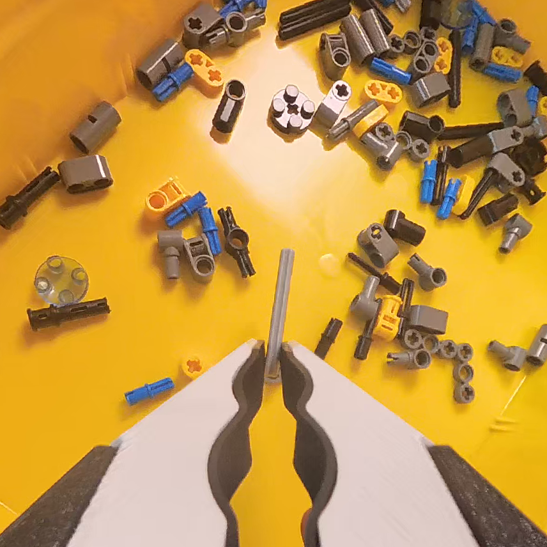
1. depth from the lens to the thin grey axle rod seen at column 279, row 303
It's about 15.3 cm away.
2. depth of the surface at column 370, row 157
It's about 21.3 cm away.
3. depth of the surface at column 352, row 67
It's about 22.2 cm away.
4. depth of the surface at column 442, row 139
It's about 22.3 cm away.
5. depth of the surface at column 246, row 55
It's about 21.1 cm away.
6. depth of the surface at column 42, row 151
It's about 17.5 cm away.
